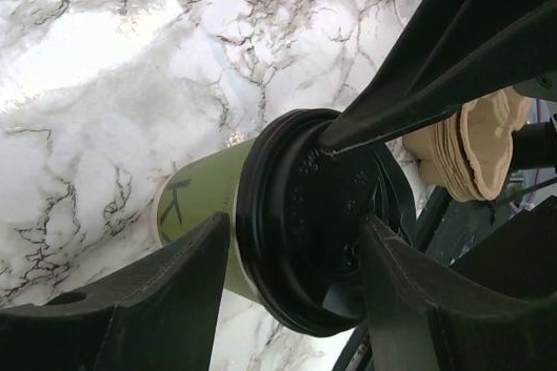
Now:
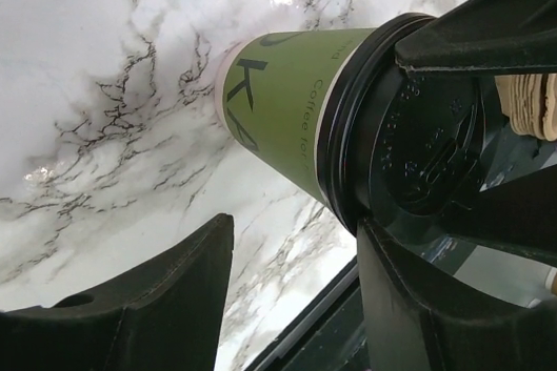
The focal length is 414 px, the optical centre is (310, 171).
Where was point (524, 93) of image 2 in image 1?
[449, 161]
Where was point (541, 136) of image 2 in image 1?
[480, 197]
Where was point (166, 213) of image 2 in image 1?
hidden
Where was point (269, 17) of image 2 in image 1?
[185, 141]
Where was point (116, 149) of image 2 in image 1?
[42, 293]
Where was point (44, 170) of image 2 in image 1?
out of view
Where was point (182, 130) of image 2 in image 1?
[113, 261]
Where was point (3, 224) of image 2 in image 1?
out of view
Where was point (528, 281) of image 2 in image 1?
hidden
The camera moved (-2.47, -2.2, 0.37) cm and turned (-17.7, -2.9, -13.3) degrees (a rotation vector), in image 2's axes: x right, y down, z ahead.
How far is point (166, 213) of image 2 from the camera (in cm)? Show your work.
In image 1: hidden, so can't triangulate
Depth ≈ 22.2 cm
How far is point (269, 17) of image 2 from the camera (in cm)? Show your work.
In image 1: (185, 141)
Lens distortion: small
With the camera's turn undone = (185, 141) rotated by (17.7, 2.9, 13.3) degrees = (224, -21)
Parallax in x = 224 − 269 = -45 px
Pixels from centre = 224 − 310 = -86 px
Depth = (focal length × move right − pixels from centre × move ahead) / parallax = (414 × (-2.47) − (-86) × 0.37) / (-45) = (-1022.58 − (-31.82)) / (-45) = -990.76 / (-45) = 22.0 cm
